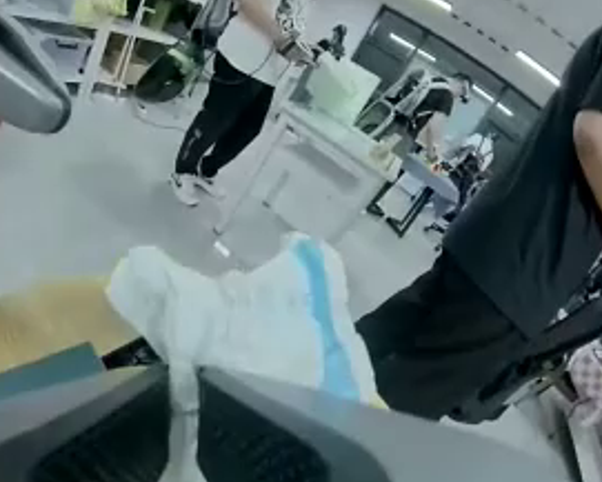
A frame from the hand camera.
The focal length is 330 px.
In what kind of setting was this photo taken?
The photo was taken in an indoor workspace with tables, a pale floor and ceiling lights.
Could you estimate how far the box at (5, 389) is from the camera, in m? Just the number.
0.14
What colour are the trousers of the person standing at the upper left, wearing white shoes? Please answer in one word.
Black
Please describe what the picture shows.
A tilted view shows a white, soft-looking item with a blue stripe by the dark gripper jaws, with several people standing and working around tables in the background.
